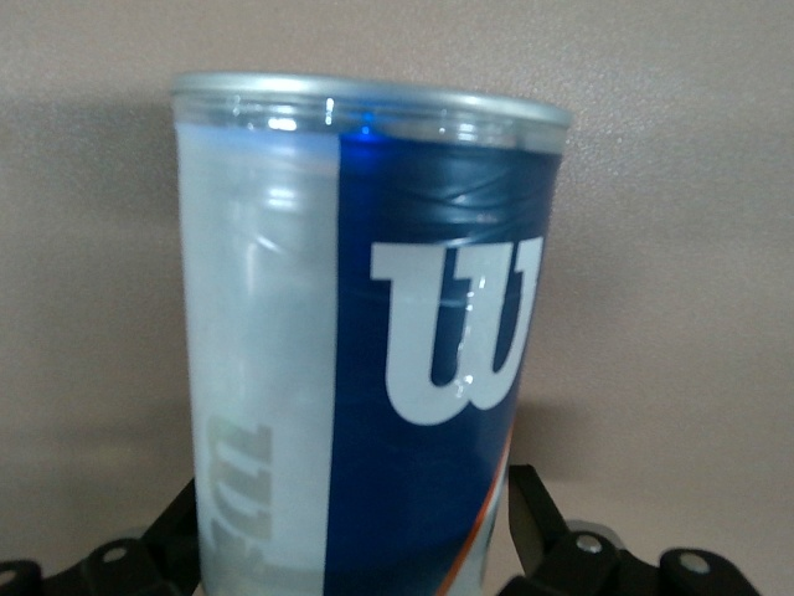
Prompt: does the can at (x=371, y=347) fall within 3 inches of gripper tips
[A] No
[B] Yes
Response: A

